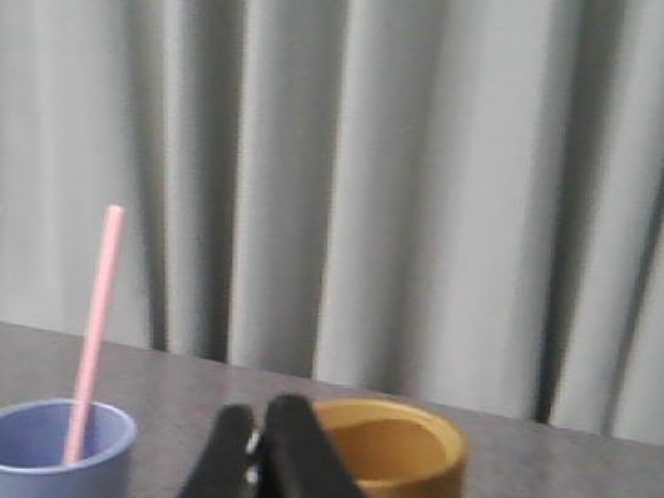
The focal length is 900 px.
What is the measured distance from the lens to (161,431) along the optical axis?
2.215 feet

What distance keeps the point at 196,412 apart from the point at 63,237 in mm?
250

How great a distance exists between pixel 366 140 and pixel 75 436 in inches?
14.62

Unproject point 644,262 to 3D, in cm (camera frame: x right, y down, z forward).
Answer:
(23.0, 1.0, 69.2)

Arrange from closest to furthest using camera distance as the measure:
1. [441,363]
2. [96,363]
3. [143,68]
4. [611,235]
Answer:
[96,363] → [611,235] → [441,363] → [143,68]

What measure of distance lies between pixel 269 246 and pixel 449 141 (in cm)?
18.5

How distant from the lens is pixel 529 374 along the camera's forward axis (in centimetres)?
73.1

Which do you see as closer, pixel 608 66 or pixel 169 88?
pixel 608 66

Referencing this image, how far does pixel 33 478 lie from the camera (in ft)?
1.28

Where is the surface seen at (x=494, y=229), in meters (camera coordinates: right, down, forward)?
(0.126, -0.015, 0.714)

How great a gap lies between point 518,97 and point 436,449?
14.37 inches

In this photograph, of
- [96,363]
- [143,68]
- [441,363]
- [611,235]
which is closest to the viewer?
[96,363]

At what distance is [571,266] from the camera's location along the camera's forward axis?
0.72 metres

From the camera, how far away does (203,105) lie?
0.79 m

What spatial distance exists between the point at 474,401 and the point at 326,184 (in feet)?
0.74

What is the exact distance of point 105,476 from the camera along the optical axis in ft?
1.34

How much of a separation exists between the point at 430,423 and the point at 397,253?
370 millimetres

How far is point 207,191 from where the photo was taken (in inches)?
32.21

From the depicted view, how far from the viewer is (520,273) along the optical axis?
2.329 ft

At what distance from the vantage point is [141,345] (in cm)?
85.1

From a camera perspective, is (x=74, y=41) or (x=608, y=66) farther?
(x=74, y=41)

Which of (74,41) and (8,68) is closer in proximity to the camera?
(74,41)

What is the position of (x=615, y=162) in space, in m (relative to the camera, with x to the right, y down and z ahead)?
(0.204, -0.063, 0.673)
